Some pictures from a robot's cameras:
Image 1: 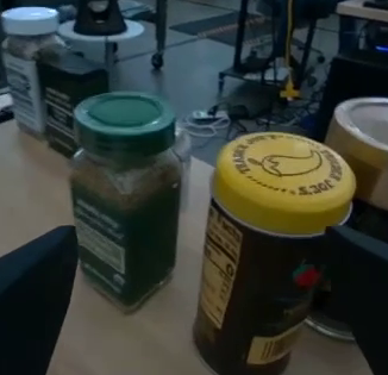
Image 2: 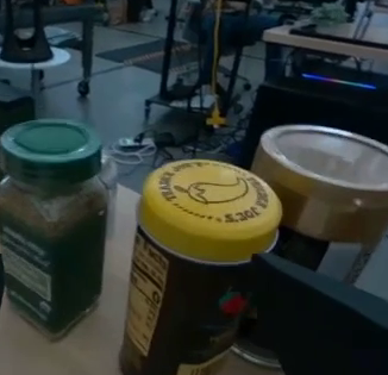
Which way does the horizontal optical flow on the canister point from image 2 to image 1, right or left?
right
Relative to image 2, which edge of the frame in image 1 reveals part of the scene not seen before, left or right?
left
